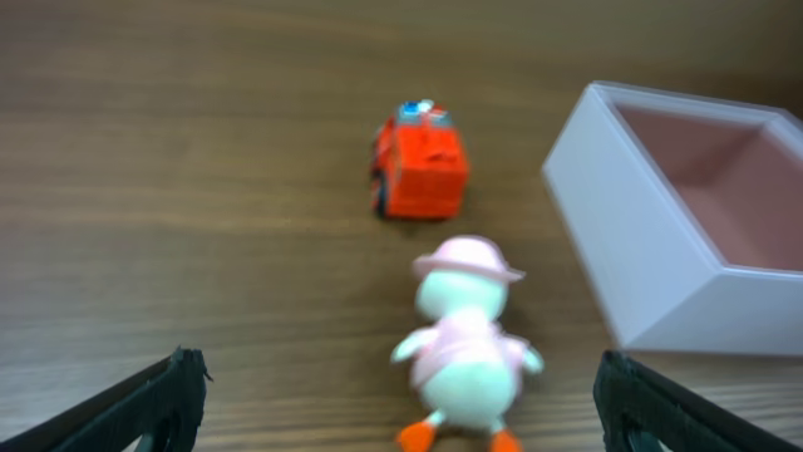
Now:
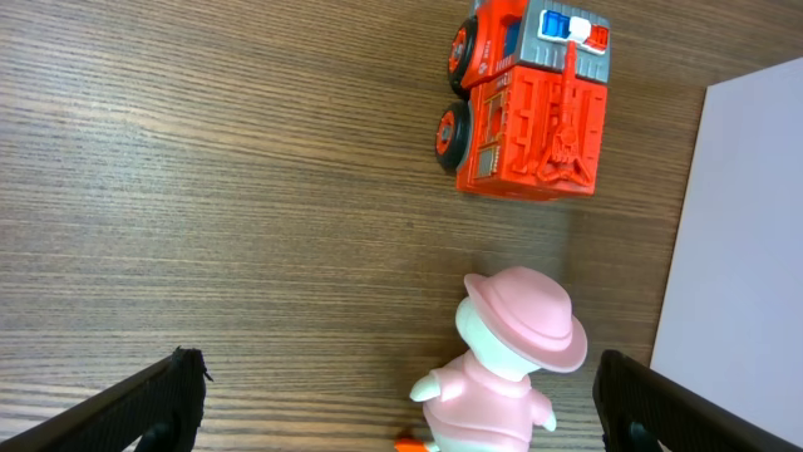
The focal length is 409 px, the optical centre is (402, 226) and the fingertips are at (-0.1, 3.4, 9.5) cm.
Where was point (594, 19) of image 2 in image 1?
[431, 105]
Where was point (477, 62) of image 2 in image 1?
[382, 151]
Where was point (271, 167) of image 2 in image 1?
[261, 235]
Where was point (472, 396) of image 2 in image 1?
[446, 332]
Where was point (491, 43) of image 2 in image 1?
[385, 137]
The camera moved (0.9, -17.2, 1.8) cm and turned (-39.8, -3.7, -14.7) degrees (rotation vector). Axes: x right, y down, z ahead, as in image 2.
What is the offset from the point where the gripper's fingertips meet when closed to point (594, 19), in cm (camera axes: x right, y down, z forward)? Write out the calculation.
Match in image 1: (431, 105)
Lens distortion: small
With the camera's turn undone = (431, 105) rotated by (39.8, 3.7, 14.7) degrees = (596, -356)
Shift in y = -356 − 19 = -375 px
Pixels from centre = -356 − 226 = -582 px
Depth = (focal length × move down − pixels from centre × move ahead) ÷ shift = (409 × (-17.2) − (-582) × 1.8) ÷ (-375) = (-7034.8 − (-1047.6)) ÷ (-375) = -5987.2 ÷ (-375) = 16.0 cm
Right of the camera ≈ 7.5 cm
Down from the camera ≈ -8.3 cm
Offset = (right, down, depth) − fingertips = (7.5, -8.3, 16.0) − (-0.1, 3.4, 9.5) = (7.6, -11.7, 6.5) cm
Between the fingers? no
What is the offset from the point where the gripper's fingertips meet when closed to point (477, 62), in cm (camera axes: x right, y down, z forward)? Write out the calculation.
Match in image 1: (382, 151)
Lens distortion: small
With the camera's turn undone = (382, 151) rotated by (39.8, 3.7, 14.7) degrees = (487, -261)
Shift in y = -261 − 62 = -323 px
Pixels from centre = -261 − 226 = -487 px
Depth = (focal length × move down − pixels from centre × move ahead) ÷ shift = (409 × (-17.2) − (-487) × 1.8) ÷ (-323) = (-7034.8 − (-876.6)) ÷ (-323) = -6158.2 ÷ (-323) = 19.1 cm
Right of the camera = (x − centre x) × depth ÷ focal length = (477 − 402) × 19.1 ÷ 409 = 3.5 cm
Down from the camera = (y − centre y) × depth ÷ focal length = (62 − 226) × 19.1 ÷ 409 = -7.7 cm
Offset = (right, down, depth) − fingertips = (3.5, -7.7, 19.1) − (-0.1, 3.4, 9.5) = (3.6, -11.1, 9.6) cm
Between the fingers? no
